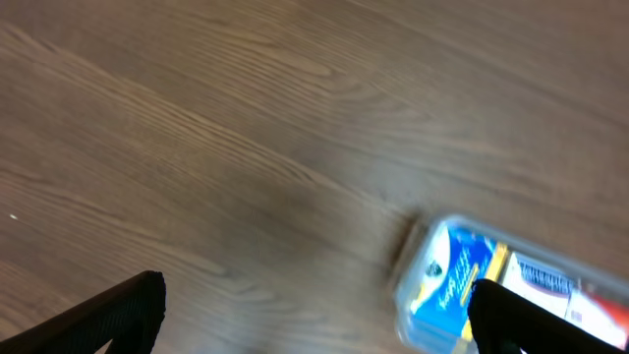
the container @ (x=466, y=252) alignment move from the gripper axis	right by 17 cm; down by 16 cm
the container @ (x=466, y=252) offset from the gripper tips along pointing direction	21 cm
